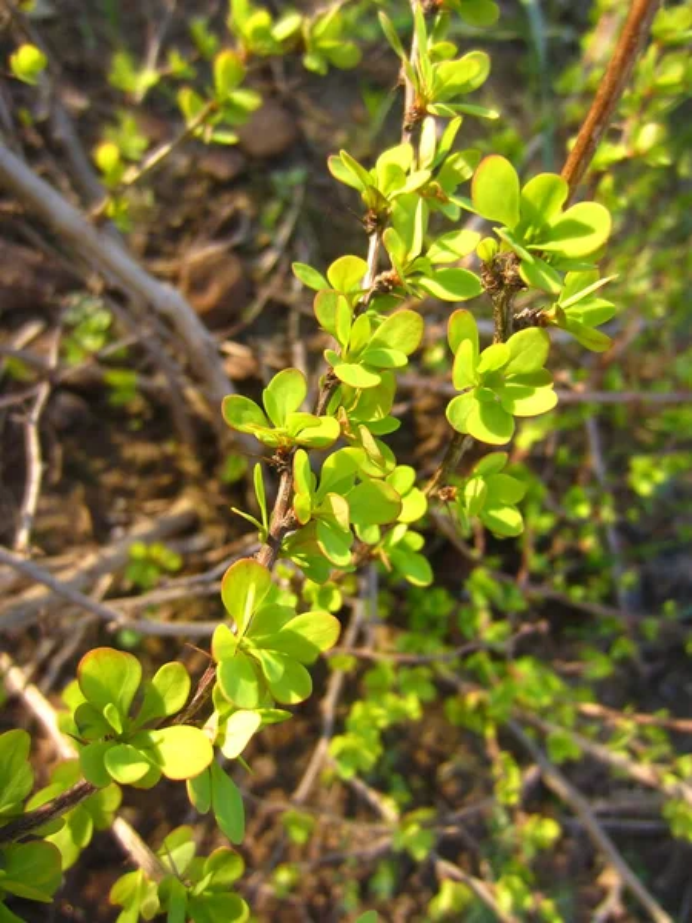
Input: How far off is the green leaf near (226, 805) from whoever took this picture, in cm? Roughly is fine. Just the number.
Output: 16
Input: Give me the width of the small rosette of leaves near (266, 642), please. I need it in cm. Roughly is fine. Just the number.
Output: 2
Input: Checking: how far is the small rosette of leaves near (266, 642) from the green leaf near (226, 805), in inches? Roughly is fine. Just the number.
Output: 1
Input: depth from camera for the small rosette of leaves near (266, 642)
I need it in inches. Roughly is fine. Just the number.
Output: 6
